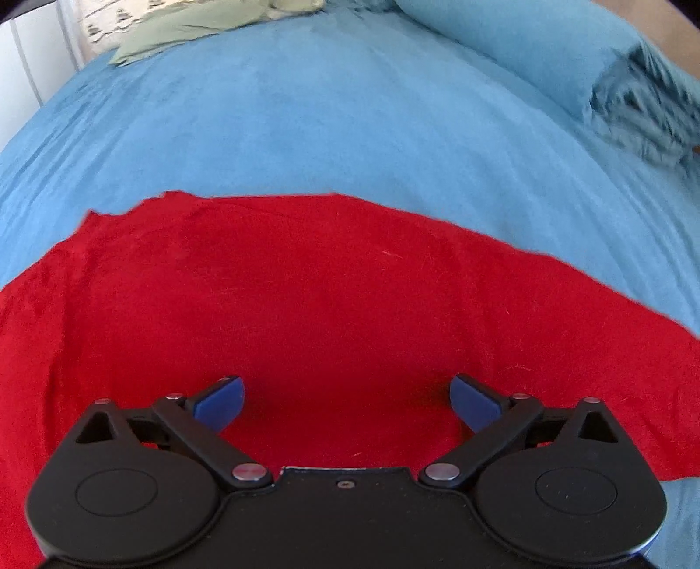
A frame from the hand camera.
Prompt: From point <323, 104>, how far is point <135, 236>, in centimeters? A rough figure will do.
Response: 23 cm or so.

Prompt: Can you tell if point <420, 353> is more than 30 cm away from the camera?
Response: No.

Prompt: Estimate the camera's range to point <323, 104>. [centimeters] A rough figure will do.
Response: The depth is 29 cm.

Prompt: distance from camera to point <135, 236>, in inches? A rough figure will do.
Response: Estimated at 8 in.

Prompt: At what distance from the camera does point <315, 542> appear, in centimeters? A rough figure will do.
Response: Roughly 4 cm from the viewpoint.

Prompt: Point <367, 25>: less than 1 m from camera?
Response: Yes.

